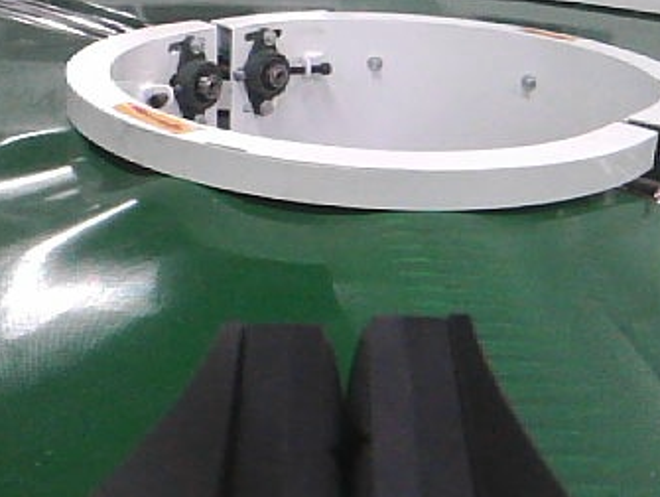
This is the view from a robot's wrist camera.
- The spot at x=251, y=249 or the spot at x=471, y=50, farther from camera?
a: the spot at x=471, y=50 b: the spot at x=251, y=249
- a
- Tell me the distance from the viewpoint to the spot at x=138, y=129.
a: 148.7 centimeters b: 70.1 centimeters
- b
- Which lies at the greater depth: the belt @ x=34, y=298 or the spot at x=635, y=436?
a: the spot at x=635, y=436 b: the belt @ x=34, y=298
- b
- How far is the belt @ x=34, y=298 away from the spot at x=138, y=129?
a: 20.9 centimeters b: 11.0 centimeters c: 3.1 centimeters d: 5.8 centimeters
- a
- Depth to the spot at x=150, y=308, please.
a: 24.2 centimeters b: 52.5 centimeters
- b
